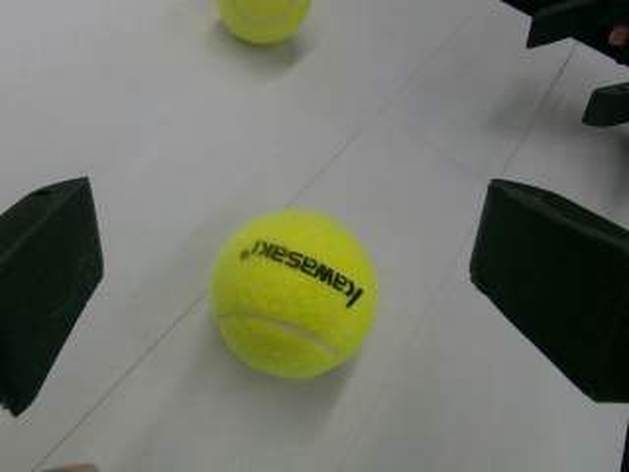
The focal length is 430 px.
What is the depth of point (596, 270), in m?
0.066
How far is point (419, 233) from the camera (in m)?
0.246
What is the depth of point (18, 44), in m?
0.260
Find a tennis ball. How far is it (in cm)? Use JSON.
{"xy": [291, 286], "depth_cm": 14.4}
